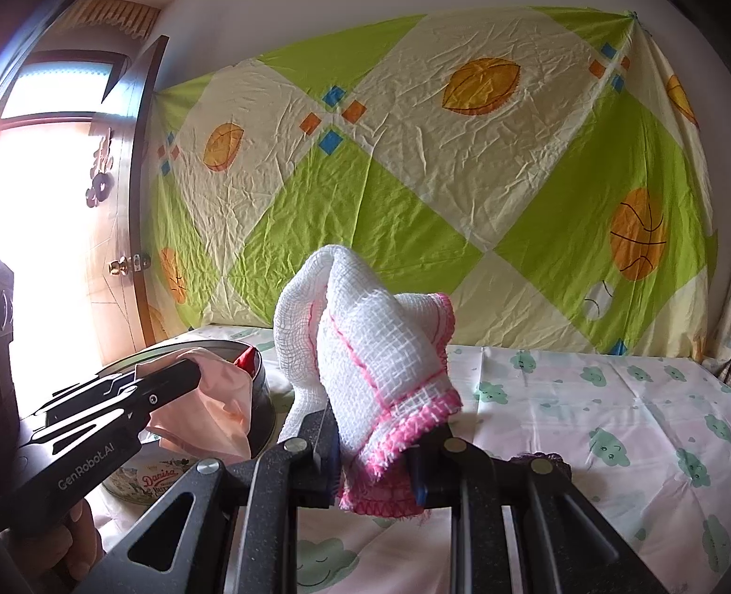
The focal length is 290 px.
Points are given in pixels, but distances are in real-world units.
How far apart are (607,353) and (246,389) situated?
55.3 centimetres

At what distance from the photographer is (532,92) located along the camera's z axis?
1.069ft

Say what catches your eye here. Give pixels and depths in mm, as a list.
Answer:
- pink fringe (408, 438): 64 mm

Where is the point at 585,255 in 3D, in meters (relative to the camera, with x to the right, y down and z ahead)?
(0.362, -0.075, 0.372)

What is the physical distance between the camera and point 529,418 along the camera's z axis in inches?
10.18

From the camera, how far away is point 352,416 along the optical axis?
79mm

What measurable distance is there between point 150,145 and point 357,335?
3.460ft

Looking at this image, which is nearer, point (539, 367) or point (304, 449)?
point (304, 449)

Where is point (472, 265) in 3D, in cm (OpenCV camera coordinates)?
(17.1, -5.3, 44.2)

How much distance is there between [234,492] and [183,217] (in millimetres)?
782

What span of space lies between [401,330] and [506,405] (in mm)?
287

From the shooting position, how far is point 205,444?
140 millimetres

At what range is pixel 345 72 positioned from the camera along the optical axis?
1.395 ft

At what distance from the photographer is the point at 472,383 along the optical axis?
1.157 ft

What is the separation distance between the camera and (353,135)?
0.448m

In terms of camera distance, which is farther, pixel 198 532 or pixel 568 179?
pixel 568 179

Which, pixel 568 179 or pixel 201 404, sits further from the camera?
pixel 568 179

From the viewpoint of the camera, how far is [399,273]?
480mm
